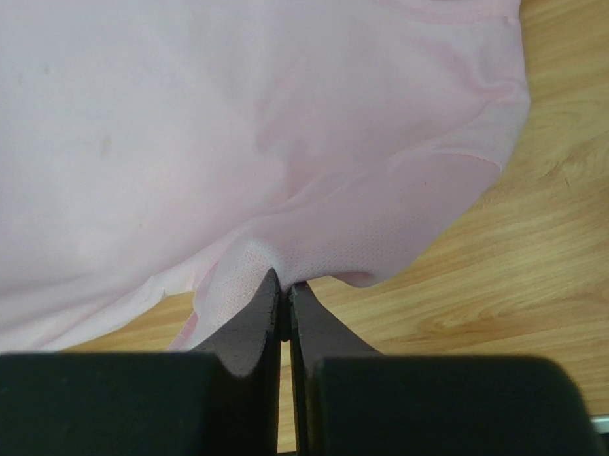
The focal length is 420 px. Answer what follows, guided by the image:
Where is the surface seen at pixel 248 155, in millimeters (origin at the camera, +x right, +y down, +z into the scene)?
(-39, -52, 297)

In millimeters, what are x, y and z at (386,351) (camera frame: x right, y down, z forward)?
(56, 84, 290)

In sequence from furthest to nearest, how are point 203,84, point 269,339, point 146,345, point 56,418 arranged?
point 146,345 → point 203,84 → point 269,339 → point 56,418

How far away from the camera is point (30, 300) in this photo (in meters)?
0.367

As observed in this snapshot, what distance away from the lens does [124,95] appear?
31.9 cm

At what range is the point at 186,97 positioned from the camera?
11.97 inches

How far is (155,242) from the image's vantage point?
0.331 metres

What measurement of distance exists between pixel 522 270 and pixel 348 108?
0.147 metres

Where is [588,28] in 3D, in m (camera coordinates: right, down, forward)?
(0.153, -0.108, 0.230)

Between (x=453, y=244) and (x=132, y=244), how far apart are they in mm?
243

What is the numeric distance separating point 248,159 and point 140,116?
96mm

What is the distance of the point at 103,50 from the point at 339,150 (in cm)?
20.2

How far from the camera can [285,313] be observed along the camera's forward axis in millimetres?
103

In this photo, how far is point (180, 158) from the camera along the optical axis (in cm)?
31.3

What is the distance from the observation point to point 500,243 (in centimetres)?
25.9

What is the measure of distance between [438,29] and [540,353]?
0.677 feet

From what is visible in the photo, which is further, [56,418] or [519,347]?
[519,347]

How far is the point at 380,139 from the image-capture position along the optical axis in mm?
270

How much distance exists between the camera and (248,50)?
0.286 metres

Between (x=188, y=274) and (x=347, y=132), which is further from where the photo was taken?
(x=188, y=274)

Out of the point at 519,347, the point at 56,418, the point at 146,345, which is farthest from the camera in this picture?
the point at 146,345

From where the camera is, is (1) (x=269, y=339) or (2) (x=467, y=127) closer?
(1) (x=269, y=339)

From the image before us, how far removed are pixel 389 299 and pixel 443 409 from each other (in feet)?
0.850
